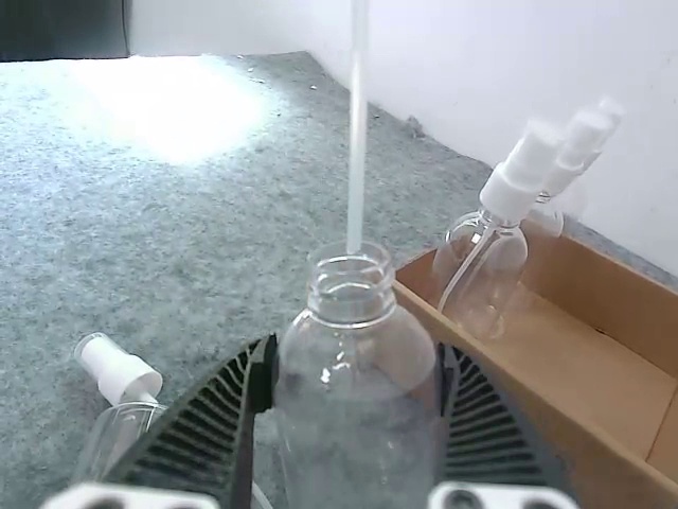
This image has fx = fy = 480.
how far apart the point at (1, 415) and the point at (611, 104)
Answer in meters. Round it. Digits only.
0.53
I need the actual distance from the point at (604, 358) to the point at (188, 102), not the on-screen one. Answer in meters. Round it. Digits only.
0.50
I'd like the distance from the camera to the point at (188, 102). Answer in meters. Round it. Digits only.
0.56
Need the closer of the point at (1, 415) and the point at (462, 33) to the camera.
point at (1, 415)
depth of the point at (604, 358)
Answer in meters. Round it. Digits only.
0.34
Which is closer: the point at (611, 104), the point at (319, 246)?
point at (319, 246)
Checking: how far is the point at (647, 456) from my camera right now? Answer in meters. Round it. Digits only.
0.28
